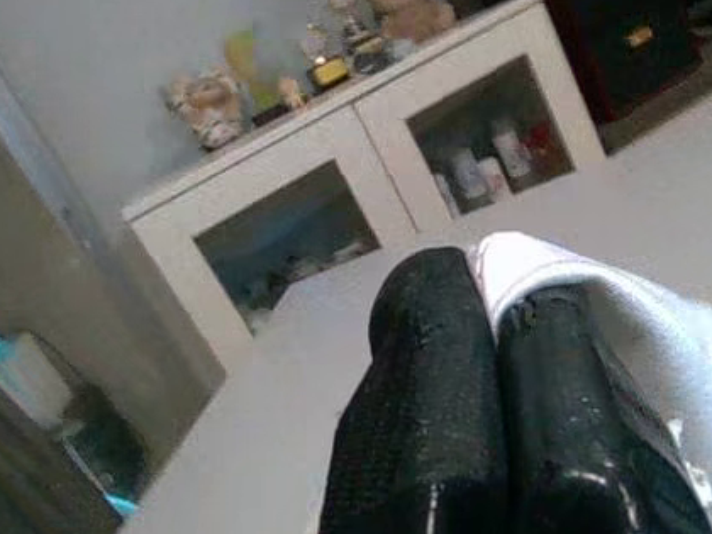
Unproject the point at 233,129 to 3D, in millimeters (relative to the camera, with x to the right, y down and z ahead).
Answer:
(-227, -257, 1297)

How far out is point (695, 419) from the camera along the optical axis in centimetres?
9.1

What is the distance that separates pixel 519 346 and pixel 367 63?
1084 mm

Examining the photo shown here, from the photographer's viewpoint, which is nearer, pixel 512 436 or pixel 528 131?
pixel 512 436

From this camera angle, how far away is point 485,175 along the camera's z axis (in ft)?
3.894

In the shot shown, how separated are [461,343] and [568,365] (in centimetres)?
1.1

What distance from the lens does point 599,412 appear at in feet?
0.203

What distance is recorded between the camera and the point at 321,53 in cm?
133.0

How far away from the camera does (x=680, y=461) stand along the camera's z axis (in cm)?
6.6

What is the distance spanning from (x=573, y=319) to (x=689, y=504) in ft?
0.071

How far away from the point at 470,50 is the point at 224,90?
49.2cm

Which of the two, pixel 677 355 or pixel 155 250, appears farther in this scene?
pixel 155 250

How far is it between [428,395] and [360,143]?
1.016 metres

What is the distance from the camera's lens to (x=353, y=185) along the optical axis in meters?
1.068

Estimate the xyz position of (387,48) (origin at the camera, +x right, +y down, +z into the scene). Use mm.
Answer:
(50, -346, 1071)

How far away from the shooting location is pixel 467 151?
1205mm

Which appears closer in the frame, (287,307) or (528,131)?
(287,307)

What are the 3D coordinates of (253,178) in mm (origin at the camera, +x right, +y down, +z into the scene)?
(-150, -131, 1029)

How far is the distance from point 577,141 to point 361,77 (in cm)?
38.8

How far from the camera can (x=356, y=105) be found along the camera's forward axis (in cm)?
104.8

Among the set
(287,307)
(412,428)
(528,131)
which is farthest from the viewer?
(528,131)

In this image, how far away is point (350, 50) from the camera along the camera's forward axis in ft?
4.414

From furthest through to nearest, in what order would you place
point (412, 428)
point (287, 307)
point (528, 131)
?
1. point (528, 131)
2. point (287, 307)
3. point (412, 428)
